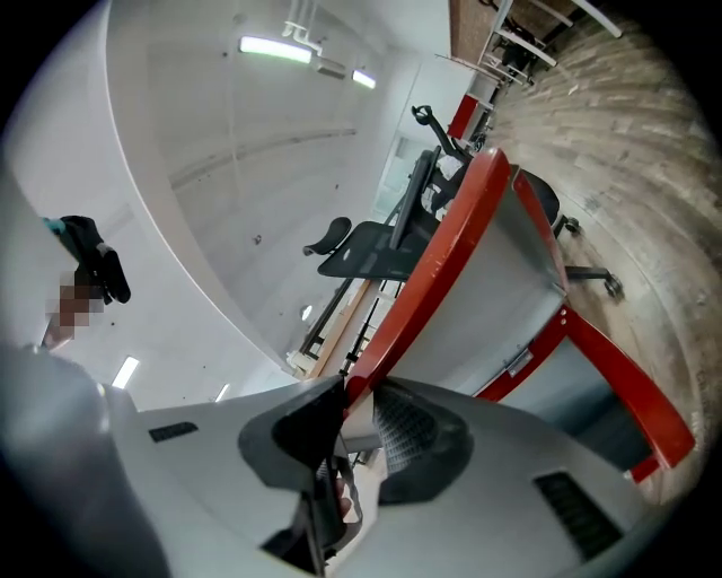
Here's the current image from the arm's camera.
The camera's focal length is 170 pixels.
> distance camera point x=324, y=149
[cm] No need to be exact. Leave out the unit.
356
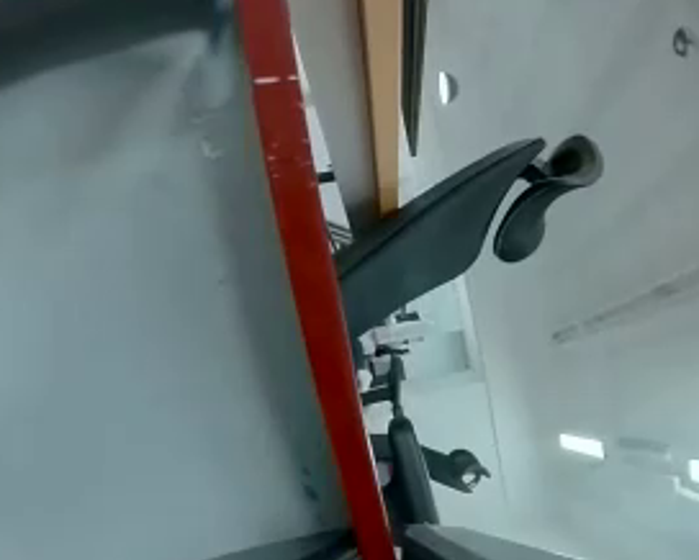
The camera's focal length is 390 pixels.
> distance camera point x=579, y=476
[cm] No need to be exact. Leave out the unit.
418
